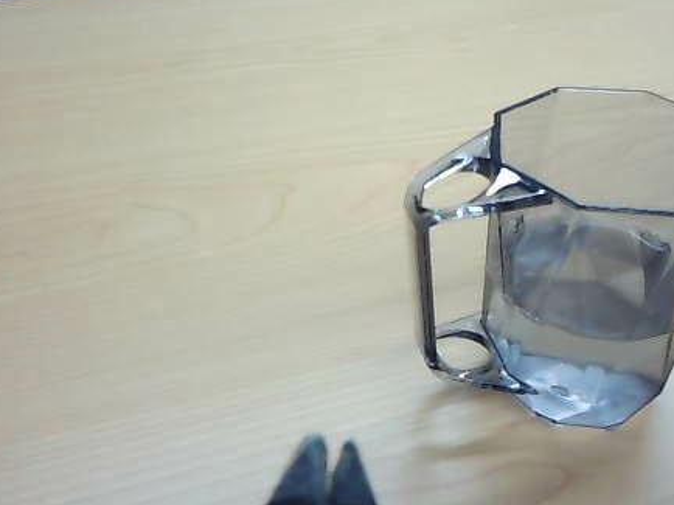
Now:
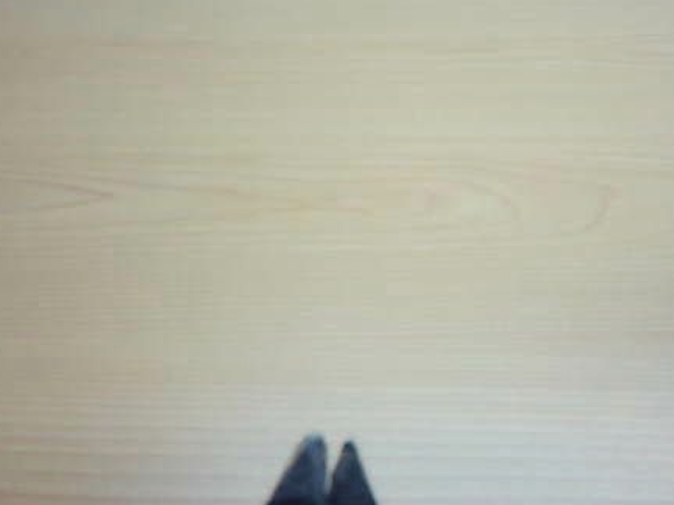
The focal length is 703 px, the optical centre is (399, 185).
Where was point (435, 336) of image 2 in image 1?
[99, 371]
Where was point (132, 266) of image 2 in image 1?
out of view
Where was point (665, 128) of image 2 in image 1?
[344, 119]
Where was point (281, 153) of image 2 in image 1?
out of view
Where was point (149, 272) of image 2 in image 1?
out of view
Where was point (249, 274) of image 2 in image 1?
out of view
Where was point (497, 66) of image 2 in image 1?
[185, 80]
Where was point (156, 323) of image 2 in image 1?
out of view
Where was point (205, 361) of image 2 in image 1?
out of view
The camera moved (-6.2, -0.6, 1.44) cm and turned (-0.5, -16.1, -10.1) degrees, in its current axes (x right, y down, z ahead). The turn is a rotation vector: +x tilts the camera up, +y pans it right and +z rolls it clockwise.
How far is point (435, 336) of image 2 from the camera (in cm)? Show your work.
Same point in image 1: (99, 371)
Lens distortion: small
Corrected for the turn = (99, 371) rotated by (0.5, 16.1, 10.1) degrees = (288, 316)
Disparity in x = 288 - 435 = -147 px
Pixels from centre = 288 - 399 = -111 px
Depth = (focal length · move right - pixels from centre · move ahead) / disparity = (703 · (-6.2) - (-111) · 1.44) / (-147) = (-4358.6 - (-159.84)) / (-147) = -4198.76 / (-147) = 28.6 cm
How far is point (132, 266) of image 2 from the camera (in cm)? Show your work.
Same point in image 1: out of view, so can't triangulate
Depth by eye ≈ 33.0 cm
